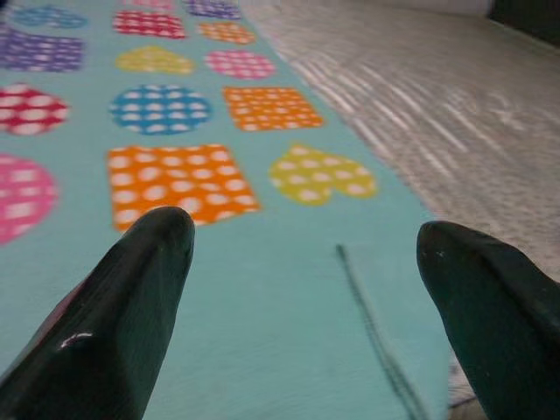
1. The point at (x=353, y=106) vs the blanket at (x=263, y=290): is the first one nearer the camera?
A: No
B: Yes
A
2. Please tell me the depth of the point at (x=540, y=279) as seen from the camera.
A: 3.7 cm
B: 6.6 cm
B
3. Check: the point at (x=406, y=196) nearer than 80 cm to camera?
A: Yes
B: No
A
4. Of the point at (x=182, y=241) and the point at (x=287, y=95), is the latter farther from the camera?
A: No
B: Yes
B
5. Estimate the distance from the camera to the point at (x=111, y=144).
A: 40.4 cm
B: 175.7 cm
C: 84.2 cm
D: 19.4 cm
A
6. How far does the point at (x=550, y=198) lie from the point of view of this shot?
A: 29.8 cm
B: 49.2 cm
C: 18.0 cm
B
7. How far is it from the blanket at (x=263, y=290) over to the point at (x=550, y=198)?
A: 81.9 cm
B: 267.7 cm
C: 148.1 cm
D: 45.3 cm
D
8. Roughly how far is the point at (x=540, y=279) from the point at (x=287, y=95) in the actual scene?
A: 56.5 cm
B: 31.0 cm
A
